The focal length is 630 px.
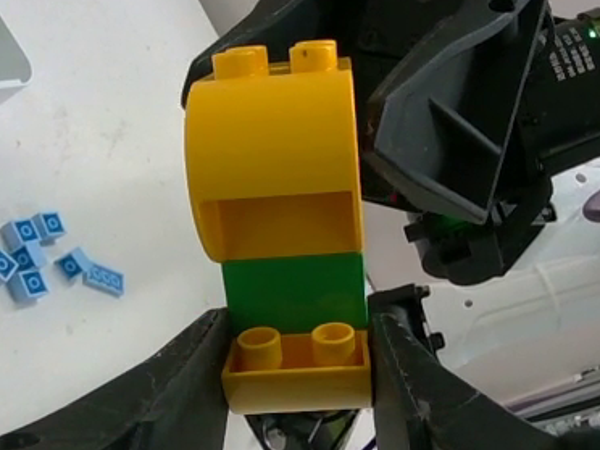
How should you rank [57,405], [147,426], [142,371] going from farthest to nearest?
[57,405], [142,371], [147,426]

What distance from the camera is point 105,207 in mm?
476

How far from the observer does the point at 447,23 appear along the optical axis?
0.185 metres

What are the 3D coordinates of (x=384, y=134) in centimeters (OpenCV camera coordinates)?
(2.1, -2.2, 15.3)

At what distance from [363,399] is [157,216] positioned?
1.363 feet

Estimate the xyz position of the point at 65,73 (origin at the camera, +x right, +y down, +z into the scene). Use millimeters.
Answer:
(-181, -117, 504)

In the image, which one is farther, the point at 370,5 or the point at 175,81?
the point at 175,81

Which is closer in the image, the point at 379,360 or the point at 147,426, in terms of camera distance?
the point at 147,426

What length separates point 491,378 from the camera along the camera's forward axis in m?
0.831

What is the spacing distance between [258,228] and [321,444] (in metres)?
0.496

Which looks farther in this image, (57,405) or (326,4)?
(57,405)

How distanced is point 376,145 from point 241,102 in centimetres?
4.2

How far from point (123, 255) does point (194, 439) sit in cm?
38.5

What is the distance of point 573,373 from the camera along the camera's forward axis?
80.4 centimetres

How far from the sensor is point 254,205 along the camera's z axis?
5.07 inches

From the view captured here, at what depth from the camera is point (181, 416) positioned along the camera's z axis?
0.303ft

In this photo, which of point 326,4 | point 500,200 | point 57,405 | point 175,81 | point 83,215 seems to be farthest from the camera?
point 175,81

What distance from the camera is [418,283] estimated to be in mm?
849

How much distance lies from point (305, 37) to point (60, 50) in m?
0.358

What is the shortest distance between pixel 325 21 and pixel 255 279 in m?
0.125

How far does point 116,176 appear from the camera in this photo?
1.652 ft

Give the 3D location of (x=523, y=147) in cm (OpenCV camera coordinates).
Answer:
(10.4, -3.6, 29.1)

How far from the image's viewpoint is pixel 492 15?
0.614 ft
